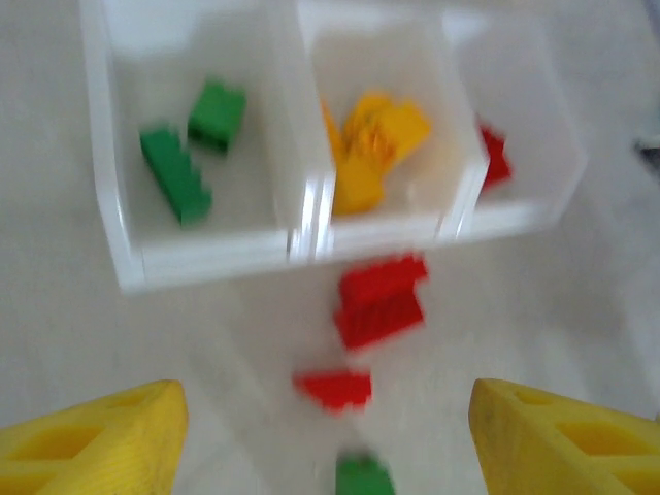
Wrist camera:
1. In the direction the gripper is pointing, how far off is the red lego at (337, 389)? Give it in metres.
Ignoring sideways offset, the red lego at (337, 389) is ahead of the fingertips along the approach axis by 0.129 metres.
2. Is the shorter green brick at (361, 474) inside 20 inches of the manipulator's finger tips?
Yes
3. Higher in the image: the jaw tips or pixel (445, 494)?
The jaw tips are higher in the image.
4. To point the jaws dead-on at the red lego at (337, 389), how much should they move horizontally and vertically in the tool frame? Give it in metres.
To line the gripper up with the red lego at (337, 389) in its own frame, it should move 0.008 metres right and 0.125 metres down.
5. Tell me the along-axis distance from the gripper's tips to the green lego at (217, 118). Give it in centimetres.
Along where the gripper points, the separation between its tips and the green lego at (217, 118) is 22.9 centimetres.
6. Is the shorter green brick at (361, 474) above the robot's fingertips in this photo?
No.
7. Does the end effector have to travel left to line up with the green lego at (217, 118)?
Yes
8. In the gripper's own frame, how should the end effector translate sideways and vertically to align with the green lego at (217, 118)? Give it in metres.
The alignment correction needed for the green lego at (217, 118) in the gripper frame is 0.076 metres left and 0.030 metres up.
